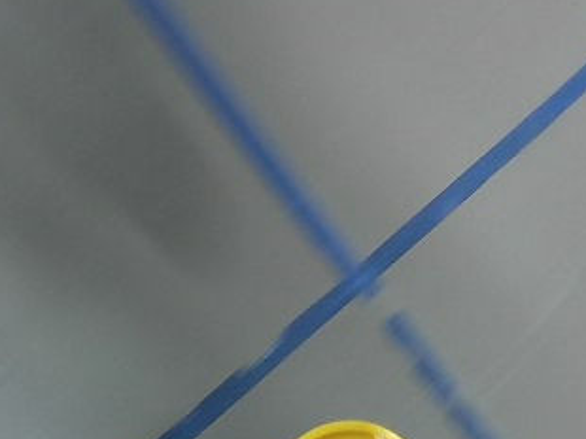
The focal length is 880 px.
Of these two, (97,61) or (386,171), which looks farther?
(386,171)

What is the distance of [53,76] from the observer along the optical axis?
1.197 ft

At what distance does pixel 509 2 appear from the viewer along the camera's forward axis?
1.379 ft

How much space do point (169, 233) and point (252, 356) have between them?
0.064 meters

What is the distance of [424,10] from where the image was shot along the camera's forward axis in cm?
40.9

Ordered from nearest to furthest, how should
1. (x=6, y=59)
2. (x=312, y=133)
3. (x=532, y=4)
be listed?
(x=6, y=59), (x=312, y=133), (x=532, y=4)

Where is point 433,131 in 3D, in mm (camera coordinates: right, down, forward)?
(65, -40, 406)

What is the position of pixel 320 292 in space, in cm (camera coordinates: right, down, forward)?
(1.2, 3.2, 38.5)

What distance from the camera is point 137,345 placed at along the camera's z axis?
363 mm

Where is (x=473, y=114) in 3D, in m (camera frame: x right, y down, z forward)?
(0.084, -0.048, 0.411)

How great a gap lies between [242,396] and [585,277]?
17.5cm

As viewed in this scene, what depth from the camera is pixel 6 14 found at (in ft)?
1.188

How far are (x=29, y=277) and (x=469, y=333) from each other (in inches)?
7.72

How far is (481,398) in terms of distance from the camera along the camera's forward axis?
0.400 m

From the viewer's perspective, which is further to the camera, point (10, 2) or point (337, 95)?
point (337, 95)

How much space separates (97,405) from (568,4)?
0.942 ft

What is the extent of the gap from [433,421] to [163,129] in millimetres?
177

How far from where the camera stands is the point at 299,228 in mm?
385

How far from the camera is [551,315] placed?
412 mm

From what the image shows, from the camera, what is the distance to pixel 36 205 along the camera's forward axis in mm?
358

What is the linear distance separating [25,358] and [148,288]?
5.7 centimetres

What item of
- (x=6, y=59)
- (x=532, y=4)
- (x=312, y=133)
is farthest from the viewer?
(x=532, y=4)

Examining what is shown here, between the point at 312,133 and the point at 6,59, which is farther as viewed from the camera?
the point at 312,133
